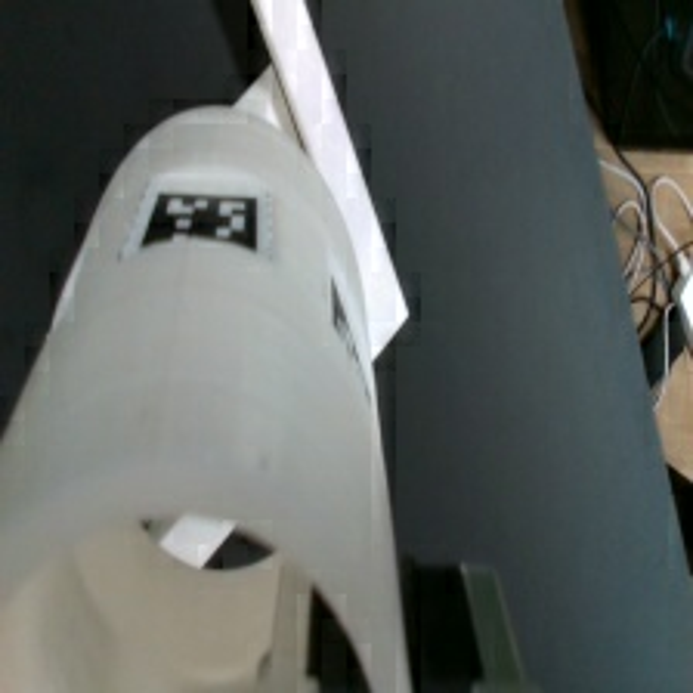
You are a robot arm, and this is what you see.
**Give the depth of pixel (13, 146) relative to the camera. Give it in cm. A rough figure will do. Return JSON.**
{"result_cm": 26}

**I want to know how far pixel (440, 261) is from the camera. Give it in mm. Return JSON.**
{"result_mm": 315}

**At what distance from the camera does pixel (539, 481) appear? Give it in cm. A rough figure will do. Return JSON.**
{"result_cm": 35}

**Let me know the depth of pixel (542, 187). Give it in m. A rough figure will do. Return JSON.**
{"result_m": 0.32}

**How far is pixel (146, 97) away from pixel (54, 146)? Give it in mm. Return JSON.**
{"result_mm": 50}

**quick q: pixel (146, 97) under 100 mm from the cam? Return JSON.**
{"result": false}

